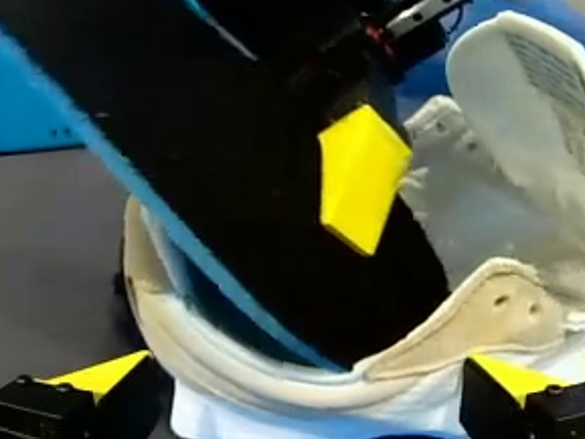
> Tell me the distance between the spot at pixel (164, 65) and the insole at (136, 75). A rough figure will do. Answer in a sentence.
The segment joining the spot at pixel (164, 65) and the insole at (136, 75) has a length of 1cm.
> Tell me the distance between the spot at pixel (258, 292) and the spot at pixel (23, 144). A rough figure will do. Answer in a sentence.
The segment joining the spot at pixel (258, 292) and the spot at pixel (23, 144) has a length of 37cm.
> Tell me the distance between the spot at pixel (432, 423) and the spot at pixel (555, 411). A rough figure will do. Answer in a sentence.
The segment joining the spot at pixel (432, 423) and the spot at pixel (555, 411) has a length of 7cm.
